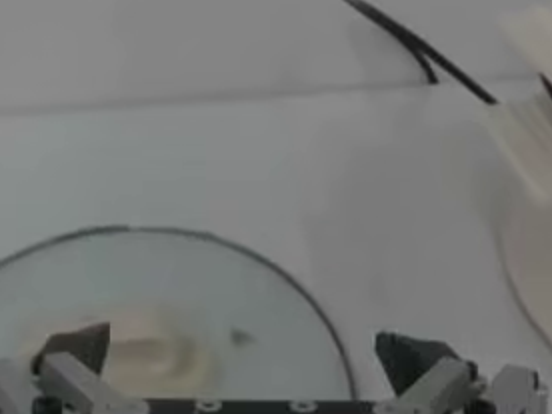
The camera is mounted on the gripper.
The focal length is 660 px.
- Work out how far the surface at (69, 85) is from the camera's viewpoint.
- The distance between the lens and the surface at (69, 85) is 580 mm.
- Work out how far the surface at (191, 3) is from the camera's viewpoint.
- The distance between the lens and the surface at (191, 3) is 552 mm.
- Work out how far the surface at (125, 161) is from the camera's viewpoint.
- The distance between the lens and the surface at (125, 161) is 538 mm.
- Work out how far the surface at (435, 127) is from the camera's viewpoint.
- The distance between the lens and the surface at (435, 127) is 590 mm.
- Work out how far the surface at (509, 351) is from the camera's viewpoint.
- The distance between the lens and the surface at (509, 351) is 415 mm.
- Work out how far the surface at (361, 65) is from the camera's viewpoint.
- The distance between the lens and the surface at (361, 65) is 620 mm.
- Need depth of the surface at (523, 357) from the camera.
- The estimated depth of the surface at (523, 357) from the camera is 412 mm.
